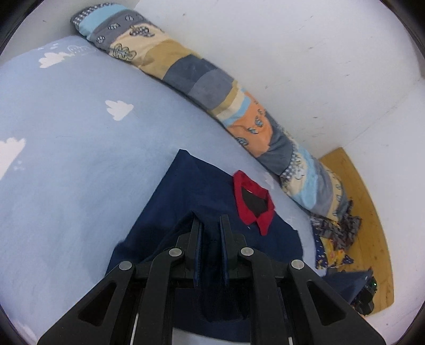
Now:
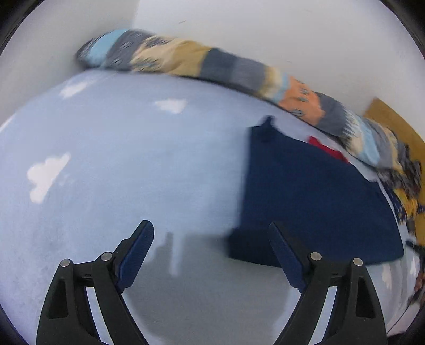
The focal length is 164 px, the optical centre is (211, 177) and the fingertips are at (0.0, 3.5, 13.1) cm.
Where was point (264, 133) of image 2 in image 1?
[186, 158]
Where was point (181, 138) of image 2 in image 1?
[111, 148]
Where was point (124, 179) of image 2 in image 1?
[59, 177]
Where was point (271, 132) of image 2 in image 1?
[195, 160]
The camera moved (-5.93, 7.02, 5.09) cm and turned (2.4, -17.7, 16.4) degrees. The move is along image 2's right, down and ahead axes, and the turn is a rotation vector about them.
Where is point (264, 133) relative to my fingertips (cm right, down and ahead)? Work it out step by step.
Match in image 1: (186, 158)
Lens distortion: too large to triangulate
Depth ≈ 31.3 cm
Right of the camera ≈ 10.7 cm
Down from the camera ≈ -9.0 cm
From the fingertips = (right, down, depth) − fingertips = (10.7, -9.0, 31.3) − (0.0, 3.5, 13.1) = (10.7, -12.5, 18.2) cm
Between the fingers? no
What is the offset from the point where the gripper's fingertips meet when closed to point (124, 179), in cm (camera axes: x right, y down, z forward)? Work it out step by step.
Match in image 1: (59, 177)
Lens distortion: too large to triangulate
Depth ≈ 19.4 cm
Right of the camera ≈ -11.4 cm
Down from the camera ≈ 0.3 cm
From the fingertips = (right, down, depth) − fingertips = (-11.4, 0.3, 19.4) − (0.0, 3.5, 13.1) = (-11.4, -3.2, 6.3) cm
Between the fingers? no
